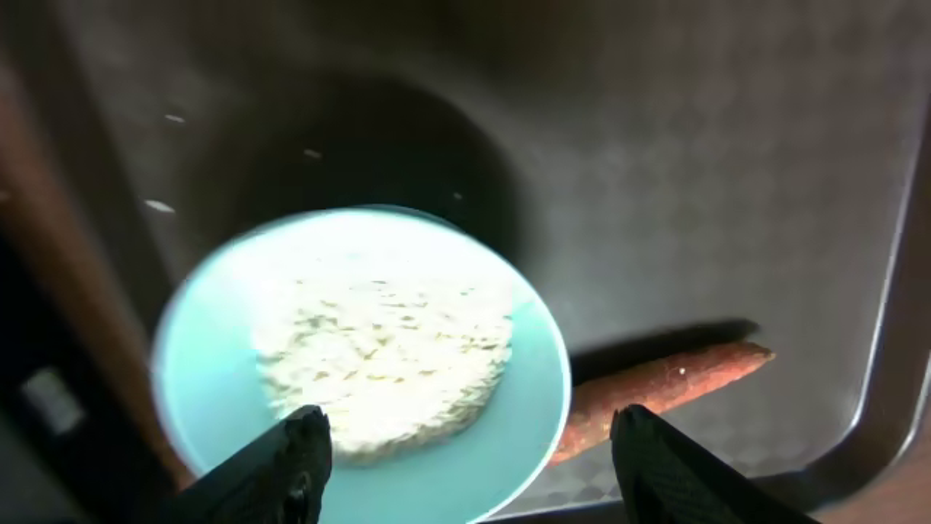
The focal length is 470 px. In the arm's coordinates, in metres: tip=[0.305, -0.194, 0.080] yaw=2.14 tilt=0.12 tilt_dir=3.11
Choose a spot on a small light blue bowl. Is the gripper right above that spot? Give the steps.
Small light blue bowl: pixel (451, 481)
Where the gripper would land: (452, 283)
Error right in the image ~ -0.002 m
Error up in the image ~ -0.070 m
Image right, in the arm's axes = (cos(yaw), sin(yaw)) = (cos(2.14), sin(2.14)) = (-0.539, 0.842)
Image up, in the arm's axes = (-sin(yaw), cos(yaw)) = (-0.842, -0.539)
Move = error right * image right + error up * image up = -0.002 * (-0.539, 0.842) + (-0.070) * (-0.842, -0.539) = (0.060, 0.036) m
New position = tip + move = (0.305, -0.194) + (0.060, 0.036) = (0.365, -0.158) m
Length of the move = sqrt(0.060**2 + 0.036**2) = 0.070 m
Lined up (within 0.02 m)? 0.070 >= 0.02, so no
